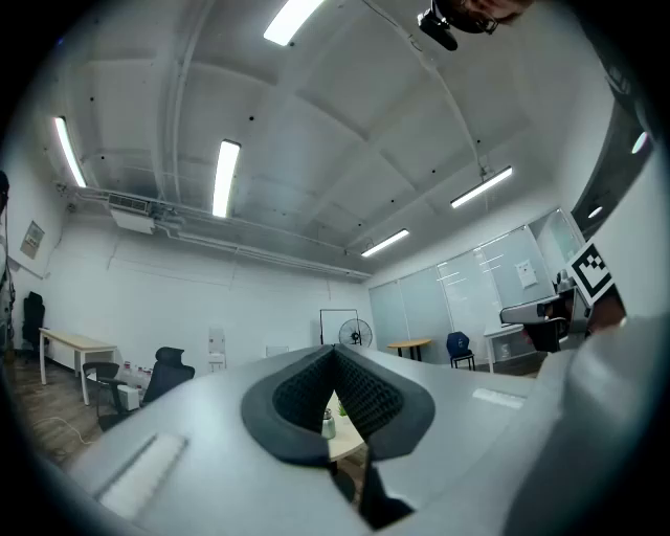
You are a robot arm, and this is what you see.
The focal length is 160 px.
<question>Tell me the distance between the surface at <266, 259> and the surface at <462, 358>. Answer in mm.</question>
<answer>4020 mm</answer>
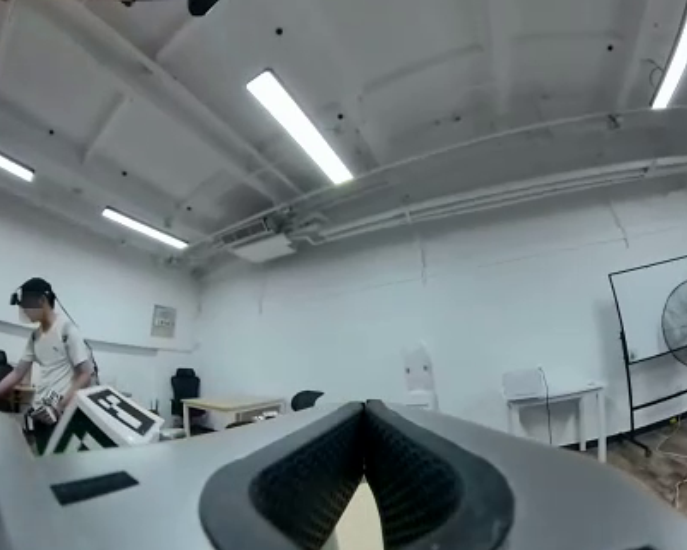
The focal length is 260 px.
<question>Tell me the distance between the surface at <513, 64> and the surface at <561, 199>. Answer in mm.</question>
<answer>1629 mm</answer>
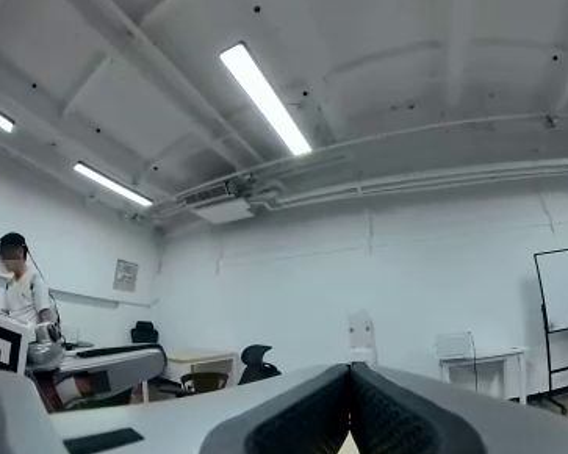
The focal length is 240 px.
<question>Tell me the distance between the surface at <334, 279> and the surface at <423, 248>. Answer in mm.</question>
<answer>1211 mm</answer>
